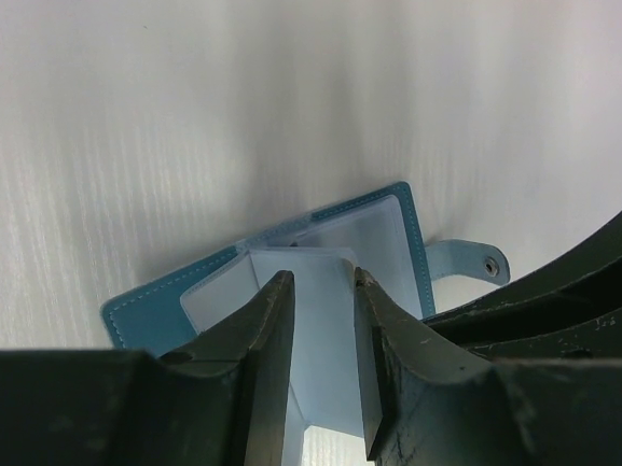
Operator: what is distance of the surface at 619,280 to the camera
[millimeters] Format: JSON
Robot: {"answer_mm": 115}
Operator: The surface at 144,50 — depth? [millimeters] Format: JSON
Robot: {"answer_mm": 166}
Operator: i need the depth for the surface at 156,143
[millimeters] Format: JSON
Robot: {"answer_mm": 173}
